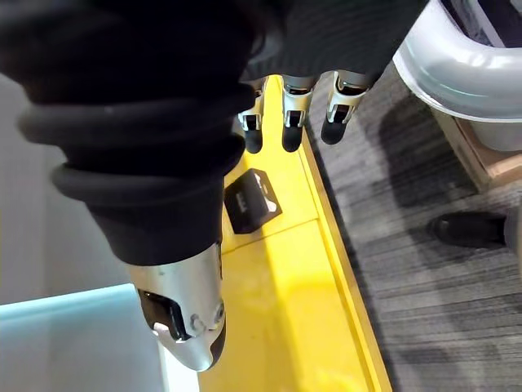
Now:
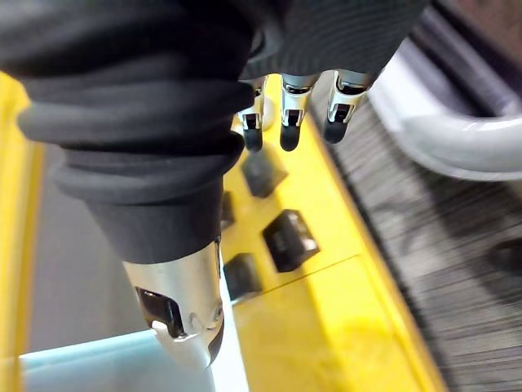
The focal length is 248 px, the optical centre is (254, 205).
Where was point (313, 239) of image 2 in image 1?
[275, 201]
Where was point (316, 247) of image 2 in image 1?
[278, 209]
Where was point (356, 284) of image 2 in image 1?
[311, 246]
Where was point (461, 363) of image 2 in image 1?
[391, 318]
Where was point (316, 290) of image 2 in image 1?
[273, 250]
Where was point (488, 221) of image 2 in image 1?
[434, 196]
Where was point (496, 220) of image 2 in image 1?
[440, 195]
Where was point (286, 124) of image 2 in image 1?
on the gripper
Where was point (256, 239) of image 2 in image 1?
hidden
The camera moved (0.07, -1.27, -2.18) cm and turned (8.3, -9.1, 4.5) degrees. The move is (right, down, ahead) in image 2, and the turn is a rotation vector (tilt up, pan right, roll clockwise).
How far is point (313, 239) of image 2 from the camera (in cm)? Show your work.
Same point in image 1: (275, 201)
Lens distortion: small
With the camera's turn undone = (275, 201) rotated by (-8.3, 9.1, -4.5) degrees = (317, 234)
Disparity in y = 234 - 239 = -5 px, too small to triangulate
Depth ~ 48.4 cm
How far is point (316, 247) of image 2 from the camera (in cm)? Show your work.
Same point in image 1: (278, 209)
Lens distortion: small
With the camera's turn undone = (278, 209) rotated by (-8.3, 9.1, -4.5) degrees = (321, 242)
Disparity in x = 321 - 316 = 5 px, too small to triangulate
Depth ~ 47.7 cm
